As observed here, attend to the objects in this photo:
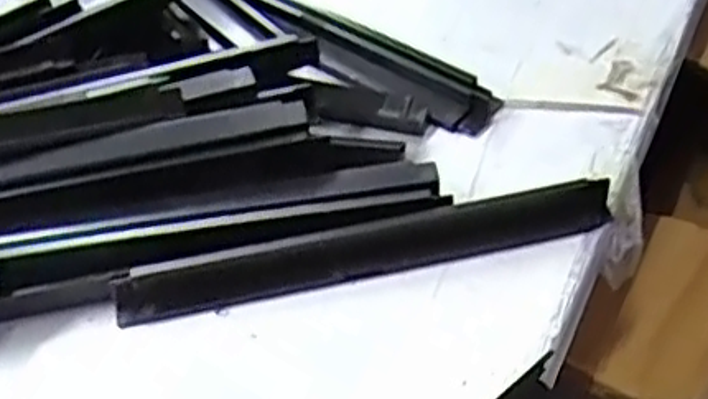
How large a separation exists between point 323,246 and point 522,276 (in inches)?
3.42

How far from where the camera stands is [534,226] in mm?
415

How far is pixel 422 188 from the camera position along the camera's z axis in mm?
417

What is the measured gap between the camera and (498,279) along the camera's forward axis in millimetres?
411

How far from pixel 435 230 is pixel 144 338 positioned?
0.130 meters

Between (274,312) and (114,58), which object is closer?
(274,312)

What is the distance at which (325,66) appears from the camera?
1.664 feet

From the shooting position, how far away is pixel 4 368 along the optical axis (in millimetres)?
403

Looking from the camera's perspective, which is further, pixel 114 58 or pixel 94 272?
pixel 114 58

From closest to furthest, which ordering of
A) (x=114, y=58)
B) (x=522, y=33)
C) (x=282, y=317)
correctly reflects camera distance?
(x=282, y=317), (x=114, y=58), (x=522, y=33)

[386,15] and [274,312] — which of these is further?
[386,15]

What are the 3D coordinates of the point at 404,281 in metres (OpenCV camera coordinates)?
(0.021, 0.035, 0.409)

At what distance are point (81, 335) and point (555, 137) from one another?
240 mm

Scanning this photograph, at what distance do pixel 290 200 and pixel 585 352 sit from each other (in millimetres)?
159

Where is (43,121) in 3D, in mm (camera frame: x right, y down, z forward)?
(-134, -34, 422)

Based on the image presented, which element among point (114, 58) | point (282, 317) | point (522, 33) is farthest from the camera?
point (522, 33)

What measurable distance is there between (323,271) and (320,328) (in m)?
0.025

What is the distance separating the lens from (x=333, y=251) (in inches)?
15.97

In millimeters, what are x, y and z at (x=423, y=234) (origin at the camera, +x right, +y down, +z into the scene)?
(29, 15, 406)

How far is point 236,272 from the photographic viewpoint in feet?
1.332

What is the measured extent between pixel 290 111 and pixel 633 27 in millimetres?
239

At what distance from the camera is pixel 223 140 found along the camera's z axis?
42.2 centimetres

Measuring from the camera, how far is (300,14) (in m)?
0.520
